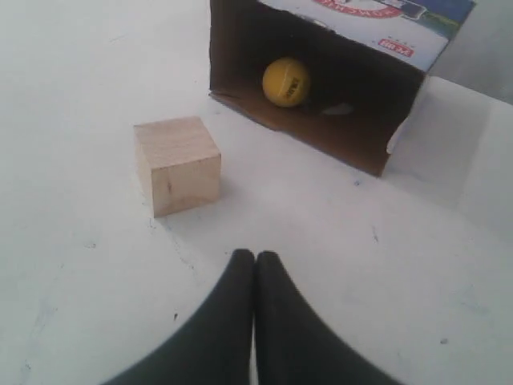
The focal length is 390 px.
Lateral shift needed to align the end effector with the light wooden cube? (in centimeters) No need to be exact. left by 6 centimetres
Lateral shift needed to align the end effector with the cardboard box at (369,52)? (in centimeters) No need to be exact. right by 11 centimetres
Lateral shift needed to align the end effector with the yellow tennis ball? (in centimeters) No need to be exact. right by 4 centimetres
